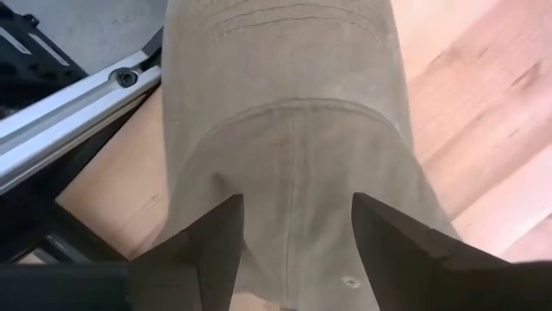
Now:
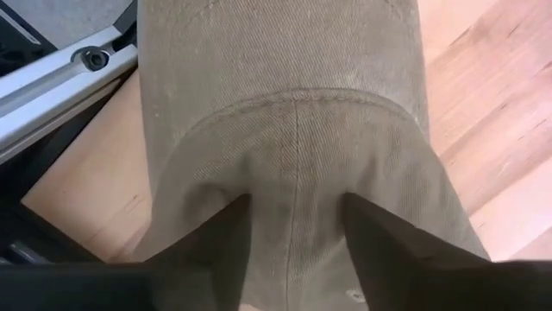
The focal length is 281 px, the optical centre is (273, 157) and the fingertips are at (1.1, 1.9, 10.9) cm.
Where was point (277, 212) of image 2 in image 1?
[277, 203]
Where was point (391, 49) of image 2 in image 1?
[371, 67]
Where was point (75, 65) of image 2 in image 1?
[111, 82]
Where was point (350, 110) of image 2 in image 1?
[338, 116]
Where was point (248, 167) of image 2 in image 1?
[254, 165]
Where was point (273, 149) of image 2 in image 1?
[274, 149]
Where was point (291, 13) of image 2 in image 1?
[288, 40]
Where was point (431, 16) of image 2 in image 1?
[409, 41]
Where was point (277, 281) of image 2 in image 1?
[277, 264]
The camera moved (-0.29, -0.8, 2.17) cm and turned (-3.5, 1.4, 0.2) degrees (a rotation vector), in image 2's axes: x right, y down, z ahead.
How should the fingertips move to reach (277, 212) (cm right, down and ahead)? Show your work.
Match in image 1: (277, 203)
Lens distortion: small
Without the rotation = (277, 203) rotated by (3.5, -1.4, -0.2) degrees = (270, 186)
Shift in y = 186 − 212 = -26 px
Pixels from centre = 186 − 157 = 29 px
Depth = (focal length × move down − pixels from centre × move ahead) ÷ shift = (281 × (-0.8) − 29 × 2.17) ÷ (-26) = (-224.8 − 62.93) ÷ (-26) = -287.73 ÷ (-26) = 11.1 cm
Right of the camera = (x − centre x) × depth ÷ focal length = (277 − 273) × 11.1 ÷ 281 = 0.2 cm
Down from the camera = (y − centre y) × depth ÷ focal length = (212 − 157) × 11.1 ÷ 281 = 2.2 cm
Offset = (right, down, depth) − fingertips = (0.2, 2.2, 11.1) − (1.1, 1.9, 10.9) = (-0.9, 0.3, 0.2) cm
Between the fingers? yes
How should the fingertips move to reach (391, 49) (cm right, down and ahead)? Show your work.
Match in image 1: (371, 67)
Lens distortion: small
Without the rotation = (371, 67) rotated by (3.5, -1.4, -0.2) degrees = (365, 48)
Shift in x = 365 − 391 = -26 px
Pixels from centre = 365 − 273 = 92 px
Depth = (focal length × move right − pixels from centre × move ahead) ÷ shift = (281 × (-0.29) − 92 × 2.17) ÷ (-26) = (-81.49 − 199.64) ÷ (-26) = -281.13 ÷ (-26) = 10.8 cm
Right of the camera = (x − centre x) × depth ÷ focal length = (391 − 273) × 10.8 ÷ 281 = 4.5 cm
Down from the camera = (y − centre y) × depth ÷ focal length = (49 − 157) × 10.8 ÷ 281 = -4.2 cm
Offset = (right, down, depth) − fingertips = (4.5, -4.2, 10.8) − (1.1, 1.9, 10.9) = (3.4, -6.1, -0.1) cm
Between the fingers? no
